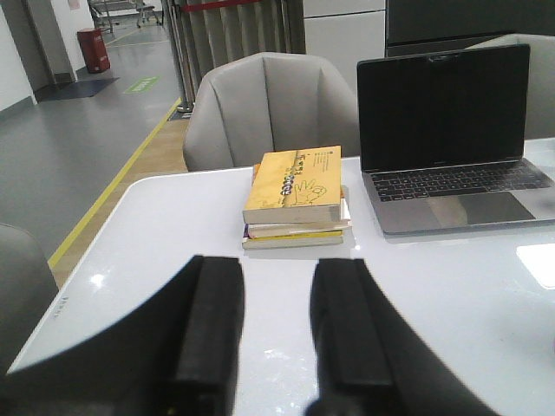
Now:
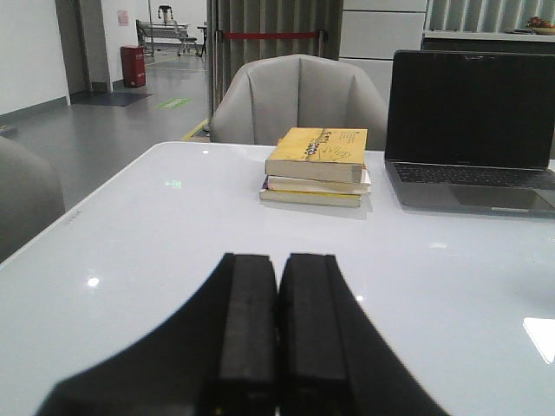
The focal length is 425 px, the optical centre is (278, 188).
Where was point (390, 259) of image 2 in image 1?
hidden
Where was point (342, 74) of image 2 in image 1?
[308, 70]
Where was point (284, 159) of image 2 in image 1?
[261, 207]
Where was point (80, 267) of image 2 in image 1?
hidden
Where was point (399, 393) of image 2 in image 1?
on the gripper
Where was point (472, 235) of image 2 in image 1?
[454, 264]
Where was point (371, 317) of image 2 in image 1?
hidden
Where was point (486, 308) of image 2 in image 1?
[474, 363]
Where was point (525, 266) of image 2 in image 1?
[508, 299]
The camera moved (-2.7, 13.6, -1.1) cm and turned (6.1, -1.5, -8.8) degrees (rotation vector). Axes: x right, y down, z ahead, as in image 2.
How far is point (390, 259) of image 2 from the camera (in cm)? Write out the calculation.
Same point in image 1: hidden, so can't triangulate
Estimated depth ~ 50.2 cm
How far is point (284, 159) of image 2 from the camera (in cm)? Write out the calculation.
Same point in image 1: (261, 207)
Lens distortion: small
Without the rotation = (261, 207) rotated by (-6.1, 1.5, 8.8) degrees = (266, 251)
Shift in y = 251 - 159 = 92 px
Pixels from centre = 251 - 188 = 63 px
Depth = (focal length * move down - pixels from centre * move ahead) / shift = (425 * 13.6 - 63 * (-1.1)) / 92 = (5780 - (-69.3)) / 92 = 5849.3 / 92 = 63.6 cm
